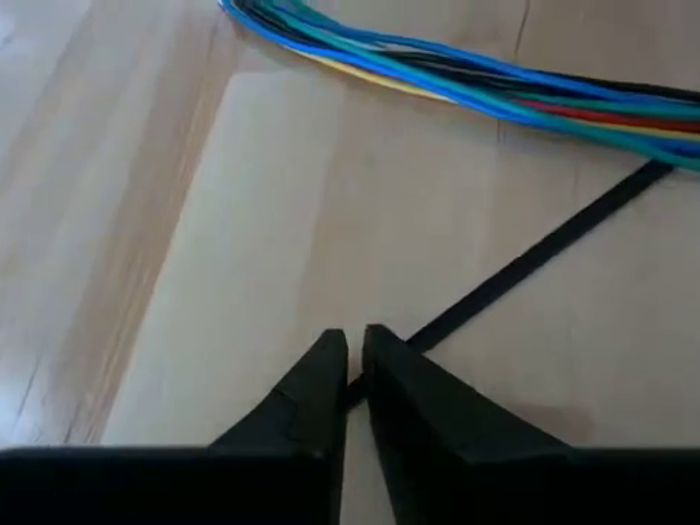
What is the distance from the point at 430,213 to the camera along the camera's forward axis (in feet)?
0.449

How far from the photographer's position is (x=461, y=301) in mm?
126

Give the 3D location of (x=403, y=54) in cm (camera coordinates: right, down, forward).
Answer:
(1.7, -6.9, 15.9)

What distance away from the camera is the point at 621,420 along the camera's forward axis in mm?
109

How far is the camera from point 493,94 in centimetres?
14.6

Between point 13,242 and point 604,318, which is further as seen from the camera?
point 13,242

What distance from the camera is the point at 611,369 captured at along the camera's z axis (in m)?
0.113

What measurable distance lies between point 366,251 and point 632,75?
92 mm

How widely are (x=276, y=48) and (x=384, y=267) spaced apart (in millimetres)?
99

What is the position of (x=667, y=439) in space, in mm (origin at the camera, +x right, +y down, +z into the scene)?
(68, 38, 106)

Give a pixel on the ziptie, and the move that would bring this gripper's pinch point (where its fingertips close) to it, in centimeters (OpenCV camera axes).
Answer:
[530, 258], offset (4.5, -2.1, 1.6)

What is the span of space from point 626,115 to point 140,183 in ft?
0.516

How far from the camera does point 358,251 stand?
0.453 feet

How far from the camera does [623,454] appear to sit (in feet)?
0.120

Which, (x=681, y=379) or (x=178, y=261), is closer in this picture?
(x=681, y=379)

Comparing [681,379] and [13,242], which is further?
[13,242]

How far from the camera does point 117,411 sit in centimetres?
13.5

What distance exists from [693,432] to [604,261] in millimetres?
41
